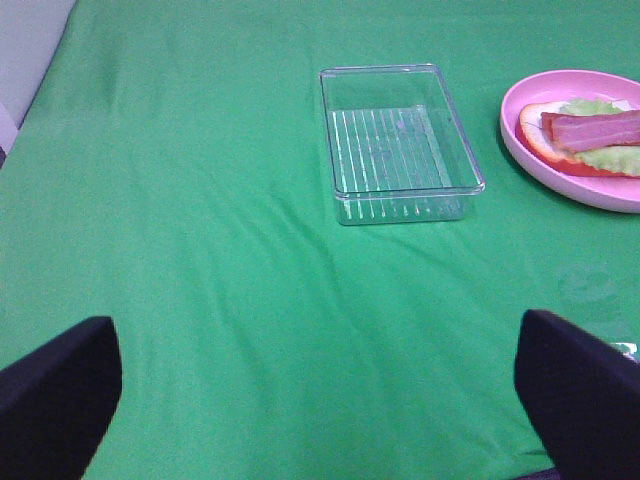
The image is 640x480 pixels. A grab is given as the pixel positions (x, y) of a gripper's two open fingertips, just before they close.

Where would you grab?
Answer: [[318, 155], [339, 154]]

